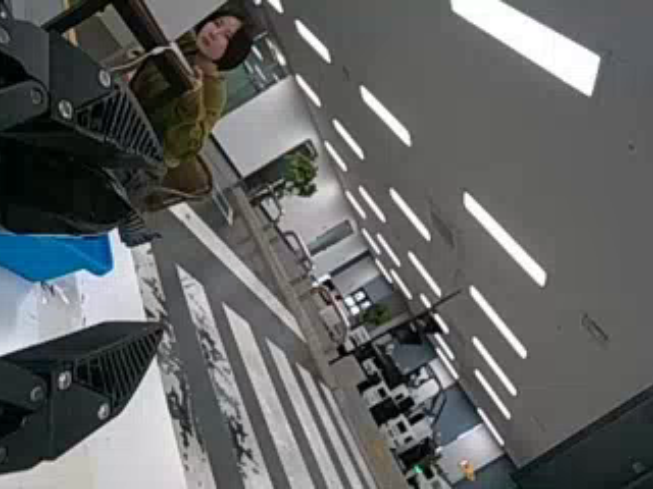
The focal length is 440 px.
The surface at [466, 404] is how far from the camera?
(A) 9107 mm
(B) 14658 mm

A

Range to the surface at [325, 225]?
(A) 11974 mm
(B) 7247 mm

B

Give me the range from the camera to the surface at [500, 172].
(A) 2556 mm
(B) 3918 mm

B

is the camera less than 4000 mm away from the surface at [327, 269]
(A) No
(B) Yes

A

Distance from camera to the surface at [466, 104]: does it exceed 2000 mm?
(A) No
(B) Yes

B

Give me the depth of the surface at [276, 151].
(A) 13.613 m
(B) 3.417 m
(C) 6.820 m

C

